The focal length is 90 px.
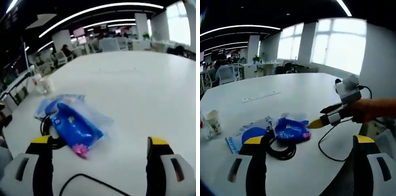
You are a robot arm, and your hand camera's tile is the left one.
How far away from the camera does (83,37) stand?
9.283ft

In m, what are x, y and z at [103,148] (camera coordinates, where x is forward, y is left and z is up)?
(0.163, -0.012, -0.107)

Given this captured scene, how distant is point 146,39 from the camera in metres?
2.239

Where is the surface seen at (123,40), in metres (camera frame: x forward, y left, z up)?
(2.312, -0.844, 1.879)

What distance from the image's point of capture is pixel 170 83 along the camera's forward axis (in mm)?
273

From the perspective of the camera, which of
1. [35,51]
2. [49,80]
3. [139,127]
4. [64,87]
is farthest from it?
[35,51]

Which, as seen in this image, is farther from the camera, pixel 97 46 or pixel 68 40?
pixel 68 40

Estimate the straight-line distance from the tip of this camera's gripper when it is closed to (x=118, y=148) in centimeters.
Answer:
6.3

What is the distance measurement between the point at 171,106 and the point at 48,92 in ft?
1.767

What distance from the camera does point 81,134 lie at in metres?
0.166

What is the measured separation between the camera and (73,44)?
3.494m

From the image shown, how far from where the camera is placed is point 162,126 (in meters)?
0.160

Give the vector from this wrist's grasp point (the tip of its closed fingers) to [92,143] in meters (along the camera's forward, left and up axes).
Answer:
(0.026, 0.023, -0.030)

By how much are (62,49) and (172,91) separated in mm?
3296

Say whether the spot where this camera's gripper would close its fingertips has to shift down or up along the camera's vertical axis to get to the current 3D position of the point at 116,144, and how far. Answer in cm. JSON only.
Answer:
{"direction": "down", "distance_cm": 4.2}

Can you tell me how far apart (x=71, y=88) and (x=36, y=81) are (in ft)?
0.694

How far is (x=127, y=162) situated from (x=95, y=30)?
11.934ft

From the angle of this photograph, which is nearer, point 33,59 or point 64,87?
point 64,87

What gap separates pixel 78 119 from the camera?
0.181 meters

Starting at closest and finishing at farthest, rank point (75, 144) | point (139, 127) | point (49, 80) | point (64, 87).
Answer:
point (75, 144)
point (139, 127)
point (49, 80)
point (64, 87)

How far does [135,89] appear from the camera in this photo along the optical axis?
28.9 cm

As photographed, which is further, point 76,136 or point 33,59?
point 33,59

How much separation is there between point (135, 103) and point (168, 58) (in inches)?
27.54

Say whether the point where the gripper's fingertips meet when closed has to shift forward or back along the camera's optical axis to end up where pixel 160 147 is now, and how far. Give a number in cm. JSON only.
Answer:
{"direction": "back", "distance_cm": 6.5}

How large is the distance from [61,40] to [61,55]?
1964 millimetres

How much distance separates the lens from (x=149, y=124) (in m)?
0.178

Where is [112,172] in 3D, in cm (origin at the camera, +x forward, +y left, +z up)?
(11.7, -2.8, -14.1)
